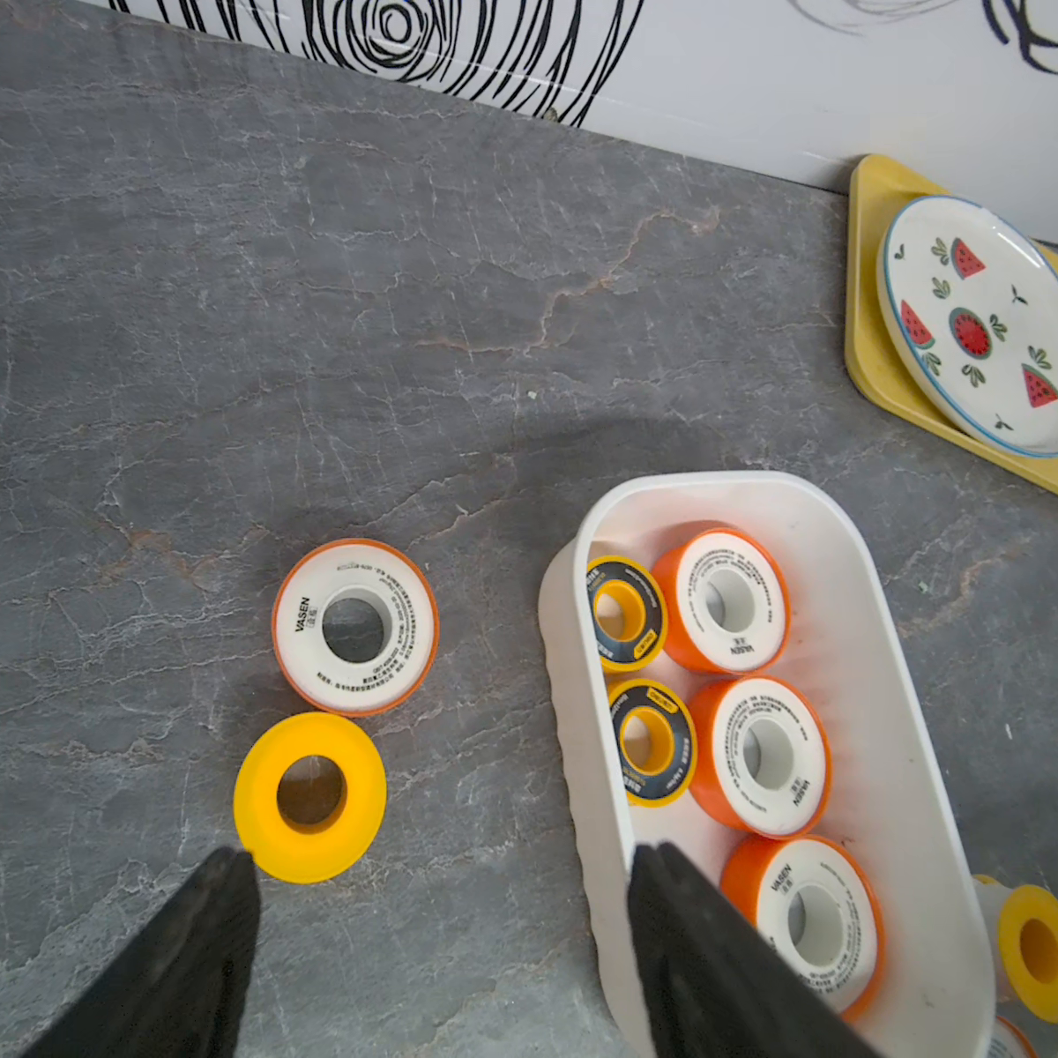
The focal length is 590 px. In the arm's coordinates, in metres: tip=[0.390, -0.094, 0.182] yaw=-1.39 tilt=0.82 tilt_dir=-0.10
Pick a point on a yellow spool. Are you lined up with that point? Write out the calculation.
Yellow spool: pixel (302, 853)
Spot straight below the gripper: (325, 790)
Offset right in the image ~ -0.010 m
Offset up in the image ~ -0.020 m
Image right, in the arm's axes = (cos(yaw), sin(yaw)) = (cos(-1.39), sin(-1.39)) = (0.180, -0.984)
Image up, in the arm's axes = (-sin(yaw), cos(yaw)) = (0.984, 0.180)
Move = offset right * image right + offset up * image up = -0.010 * (0.180, -0.984) + (-0.020) * (0.984, 0.180) = (-0.021, 0.006) m
Target = tip + move = (0.390, -0.094) + (-0.021, 0.006) = (0.369, -0.088) m
Length of the move = sqrt((-0.021)**2 + 0.006**2) = 0.022 m
Lined up (within 0.02 m)? 0.022 >= 0.02, so no
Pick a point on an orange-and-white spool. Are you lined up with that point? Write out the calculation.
Orange-and-white spool: pixel (361, 570)
Spot straight below the gripper: (325, 790)
Offset right in the image ~ 0.008 m
Offset up in the image ~ 0.085 m
Image right, in the arm's axes = (cos(yaw), sin(yaw)) = (cos(-1.39), sin(-1.39)) = (0.180, -0.984)
Image up, in the arm's axes = (-sin(yaw), cos(yaw)) = (0.984, 0.180)
Move = offset right * image right + offset up * image up = 0.008 * (0.180, -0.984) + 0.085 * (0.984, 0.180) = (0.085, 0.007) m
Target = tip + move = (0.390, -0.094) + (0.085, 0.007) = (0.475, -0.087) m
Length of the move = sqrt(0.085**2 + 0.007**2) = 0.085 m
Lined up (within 0.02 m)? 0.085 >= 0.02, so no
